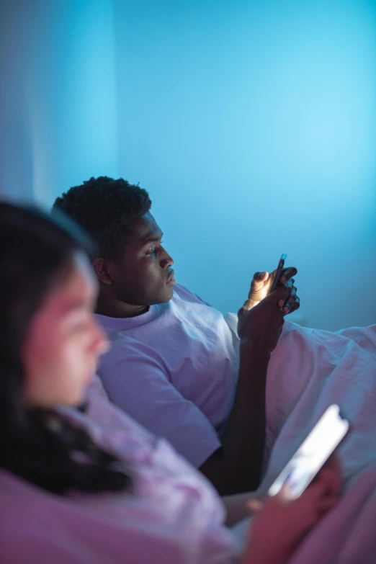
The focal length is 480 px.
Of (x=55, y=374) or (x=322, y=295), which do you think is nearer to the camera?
(x=55, y=374)

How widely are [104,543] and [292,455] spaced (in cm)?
48

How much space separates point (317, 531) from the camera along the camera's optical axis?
60cm

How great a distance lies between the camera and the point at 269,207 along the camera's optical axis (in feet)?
6.95

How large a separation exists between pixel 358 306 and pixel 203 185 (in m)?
0.91

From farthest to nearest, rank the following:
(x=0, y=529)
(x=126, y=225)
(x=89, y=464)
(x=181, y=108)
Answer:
1. (x=181, y=108)
2. (x=126, y=225)
3. (x=89, y=464)
4. (x=0, y=529)

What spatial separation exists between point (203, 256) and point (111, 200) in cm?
107

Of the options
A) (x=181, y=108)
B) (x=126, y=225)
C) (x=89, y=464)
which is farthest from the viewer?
(x=181, y=108)

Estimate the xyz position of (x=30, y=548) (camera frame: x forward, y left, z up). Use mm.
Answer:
(403, 133, -225)

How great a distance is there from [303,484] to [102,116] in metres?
1.58

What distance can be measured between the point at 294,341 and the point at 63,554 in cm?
81

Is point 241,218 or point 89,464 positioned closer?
point 89,464

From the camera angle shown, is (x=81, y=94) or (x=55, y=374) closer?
(x=55, y=374)

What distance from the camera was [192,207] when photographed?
2076 mm

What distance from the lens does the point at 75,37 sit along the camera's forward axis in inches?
62.0

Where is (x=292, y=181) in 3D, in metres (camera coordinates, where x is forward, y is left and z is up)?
(2.11, -0.46, 0.45)

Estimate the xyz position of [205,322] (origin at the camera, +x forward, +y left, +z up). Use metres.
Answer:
(1.20, -0.04, -0.10)

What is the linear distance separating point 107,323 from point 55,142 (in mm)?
676

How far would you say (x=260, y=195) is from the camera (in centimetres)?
211

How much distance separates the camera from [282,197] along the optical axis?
6.94 ft

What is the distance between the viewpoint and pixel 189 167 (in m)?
2.05

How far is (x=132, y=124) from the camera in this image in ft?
6.52

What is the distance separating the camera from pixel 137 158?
6.58 feet
